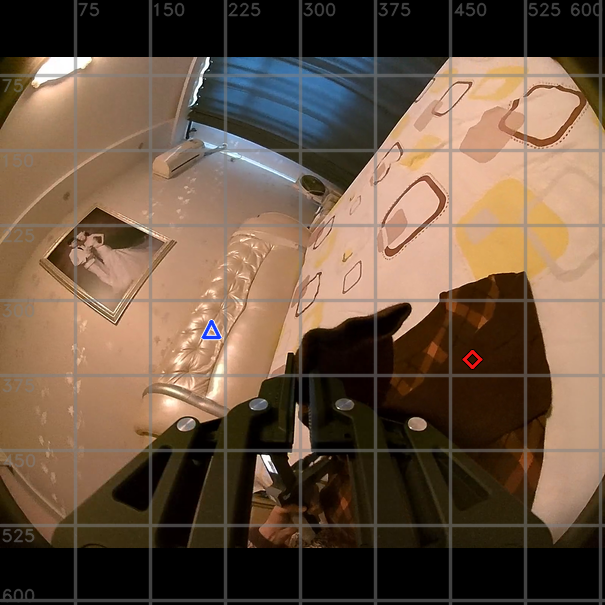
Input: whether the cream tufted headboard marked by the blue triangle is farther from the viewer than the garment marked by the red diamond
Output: yes
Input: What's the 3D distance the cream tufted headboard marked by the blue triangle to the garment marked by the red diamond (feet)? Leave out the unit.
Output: 4.1
